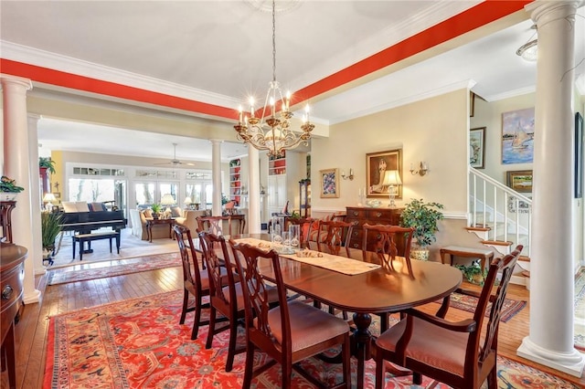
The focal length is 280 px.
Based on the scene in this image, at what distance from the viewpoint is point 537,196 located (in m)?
2.06

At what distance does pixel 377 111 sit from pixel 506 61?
6.94 feet

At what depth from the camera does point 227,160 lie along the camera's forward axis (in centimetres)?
1299

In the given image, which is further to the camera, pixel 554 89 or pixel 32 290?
pixel 32 290

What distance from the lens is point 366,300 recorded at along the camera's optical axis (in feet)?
4.44

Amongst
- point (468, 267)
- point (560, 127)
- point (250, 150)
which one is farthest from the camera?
point (250, 150)

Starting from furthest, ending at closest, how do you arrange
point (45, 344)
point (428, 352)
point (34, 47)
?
point (34, 47) > point (45, 344) > point (428, 352)

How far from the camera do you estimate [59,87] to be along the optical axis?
330 centimetres

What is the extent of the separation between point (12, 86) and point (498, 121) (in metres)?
6.64

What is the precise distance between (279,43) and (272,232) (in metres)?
1.96

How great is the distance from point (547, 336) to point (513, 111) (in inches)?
150

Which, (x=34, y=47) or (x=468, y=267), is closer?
(x=34, y=47)

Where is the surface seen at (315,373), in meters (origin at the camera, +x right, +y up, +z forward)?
(0.16, -1.24, 1.96)

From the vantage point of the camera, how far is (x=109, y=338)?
2480 millimetres

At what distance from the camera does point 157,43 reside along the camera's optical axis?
2.94 m

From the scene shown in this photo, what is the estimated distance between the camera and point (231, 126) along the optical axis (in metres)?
6.23

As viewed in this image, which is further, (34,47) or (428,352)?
(34,47)

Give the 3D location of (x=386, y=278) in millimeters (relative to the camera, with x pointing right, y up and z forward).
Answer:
(562, -507, 1706)

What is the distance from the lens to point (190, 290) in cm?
262

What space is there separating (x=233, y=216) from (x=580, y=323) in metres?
3.83

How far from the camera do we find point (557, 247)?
6.43 feet

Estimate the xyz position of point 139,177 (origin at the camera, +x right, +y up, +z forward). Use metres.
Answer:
(-6.11, 0.68, 11.36)

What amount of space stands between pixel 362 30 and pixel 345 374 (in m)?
2.91
